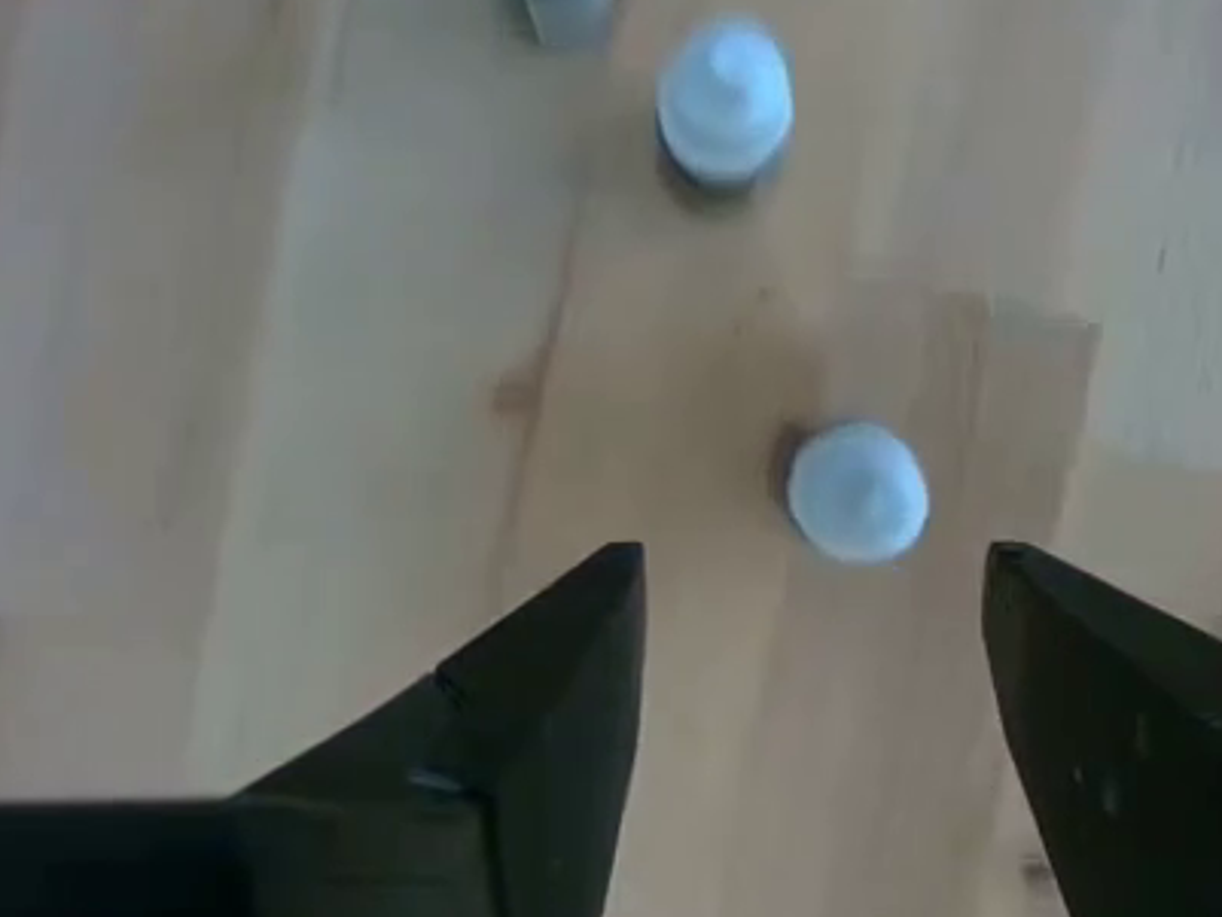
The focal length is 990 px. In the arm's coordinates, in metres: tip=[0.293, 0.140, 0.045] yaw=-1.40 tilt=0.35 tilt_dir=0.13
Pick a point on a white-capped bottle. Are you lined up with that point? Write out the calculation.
White-capped bottle: at (723, 83)
Spot straight below the gripper: (806, 543)
Gap right in the picture ≈ -0.013 m
Gap up in the picture ≈ 0.060 m
Picture right, in the arm's axes = (cos(yaw), sin(yaw)) = (cos(-1.40), sin(-1.40)) = (0.170, -0.985)
Picture up, in the arm's axes = (-sin(yaw), cos(yaw)) = (0.985, 0.170)
Move = gap right × picture right + gap up × picture up = -0.013 × (0.170, -0.985) + 0.060 × (0.985, 0.170) = (0.057, 0.023) m
Goal = tip + move = (0.293, 0.140) + (0.057, 0.023) = (0.350, 0.163) m
Length of the move = √(0.057² + 0.023²) = 0.061 m
Lined up (within 0.02 m)? 0.061 ≥ 0.02, so no
